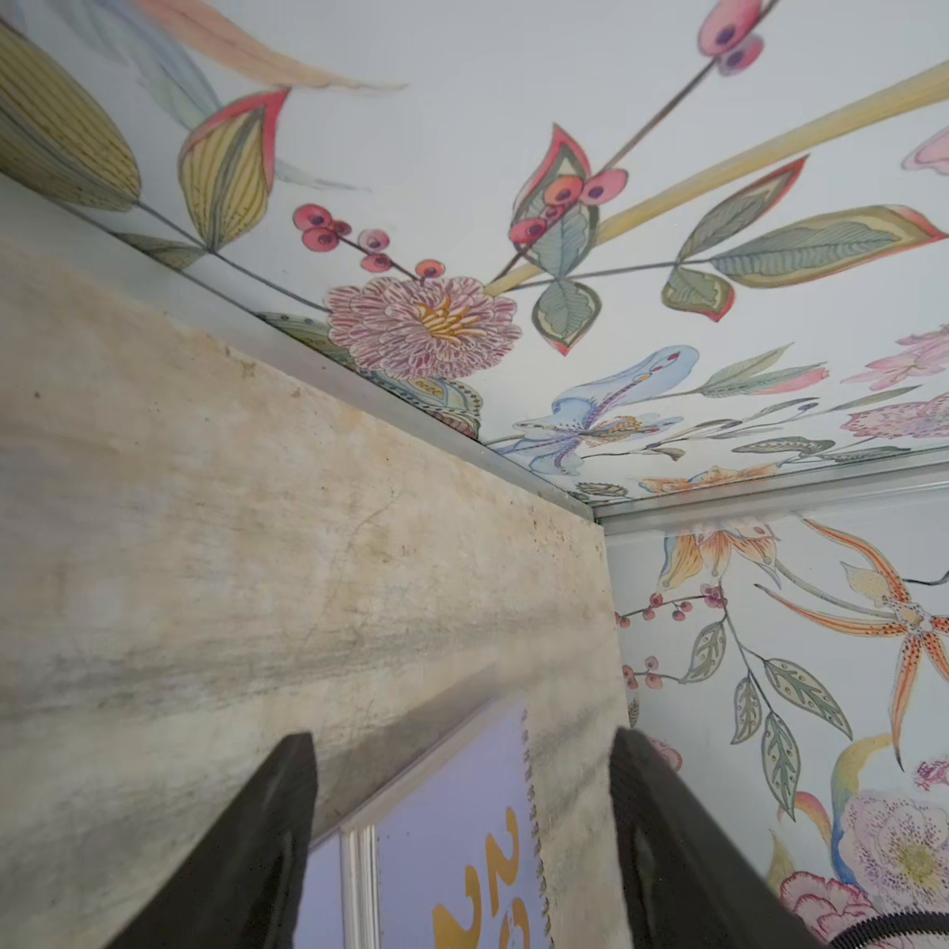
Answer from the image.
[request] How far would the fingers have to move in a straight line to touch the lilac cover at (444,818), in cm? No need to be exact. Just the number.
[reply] 13
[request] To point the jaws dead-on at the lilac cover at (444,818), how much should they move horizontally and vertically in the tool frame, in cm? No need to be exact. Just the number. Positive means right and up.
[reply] -1, -11
